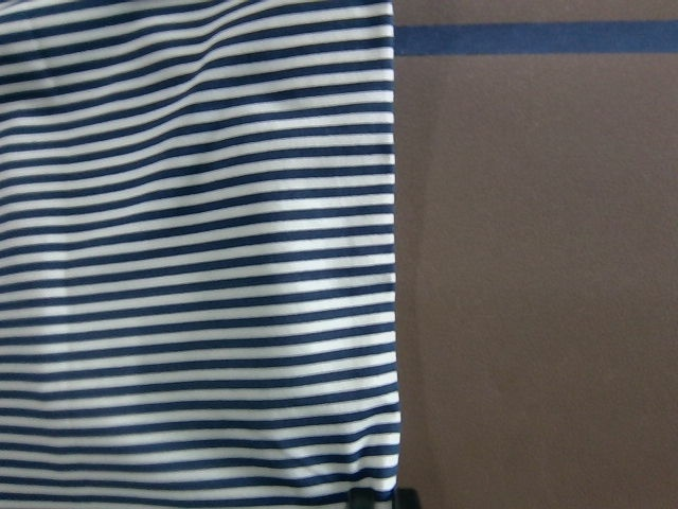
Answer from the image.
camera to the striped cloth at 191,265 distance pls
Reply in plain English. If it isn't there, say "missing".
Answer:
In camera coordinates, the striped cloth at 191,265 has a depth of 16.4cm.
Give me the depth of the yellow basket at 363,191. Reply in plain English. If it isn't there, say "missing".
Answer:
missing
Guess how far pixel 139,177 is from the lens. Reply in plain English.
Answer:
In this image, the depth of pixel 139,177 is roughly 17.0cm.
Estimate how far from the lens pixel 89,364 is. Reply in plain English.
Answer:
The photo places pixel 89,364 at a depth of 16.5cm.
